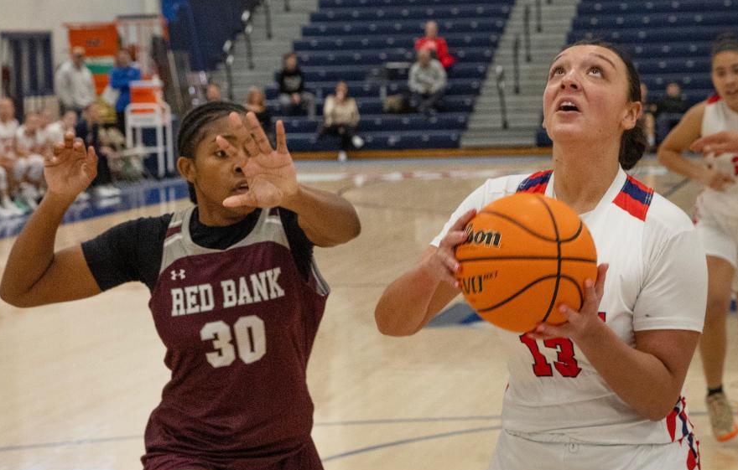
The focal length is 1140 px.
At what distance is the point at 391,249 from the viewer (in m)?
10.4

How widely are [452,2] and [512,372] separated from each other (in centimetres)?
2317

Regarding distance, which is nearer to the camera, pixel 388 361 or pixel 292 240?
pixel 292 240

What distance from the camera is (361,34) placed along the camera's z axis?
2475 cm

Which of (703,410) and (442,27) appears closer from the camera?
(703,410)

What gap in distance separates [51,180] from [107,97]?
16.1 metres

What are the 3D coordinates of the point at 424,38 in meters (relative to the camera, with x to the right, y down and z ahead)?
(1.14, -4.01, 23.19)

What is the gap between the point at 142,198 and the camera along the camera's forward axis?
15.8 meters

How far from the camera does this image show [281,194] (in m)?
2.74

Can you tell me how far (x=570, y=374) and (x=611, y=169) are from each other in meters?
0.47

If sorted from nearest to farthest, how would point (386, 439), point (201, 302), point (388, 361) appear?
point (201, 302), point (386, 439), point (388, 361)

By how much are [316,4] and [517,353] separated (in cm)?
2430

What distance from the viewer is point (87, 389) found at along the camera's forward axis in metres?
6.10

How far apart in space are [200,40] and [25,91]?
13.3ft

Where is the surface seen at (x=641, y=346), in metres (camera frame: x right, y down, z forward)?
(0.56, 0.23, 2.33)

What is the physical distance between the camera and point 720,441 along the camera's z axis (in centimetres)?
498

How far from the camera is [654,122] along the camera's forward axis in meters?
19.7

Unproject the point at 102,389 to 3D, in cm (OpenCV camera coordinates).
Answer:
(-142, 83, 608)

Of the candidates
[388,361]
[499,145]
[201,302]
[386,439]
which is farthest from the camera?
[499,145]

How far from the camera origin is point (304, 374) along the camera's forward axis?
3.11 m

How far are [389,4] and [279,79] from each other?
185 inches

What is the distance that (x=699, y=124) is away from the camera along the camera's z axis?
5.24 meters

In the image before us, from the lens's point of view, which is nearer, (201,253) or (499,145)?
(201,253)
